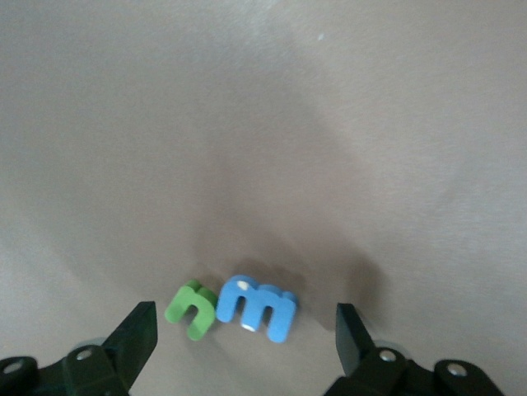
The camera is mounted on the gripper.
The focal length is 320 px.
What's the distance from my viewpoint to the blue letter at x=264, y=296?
14.6cm.
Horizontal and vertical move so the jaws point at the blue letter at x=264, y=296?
1.0cm to the right and 2.0cm up.
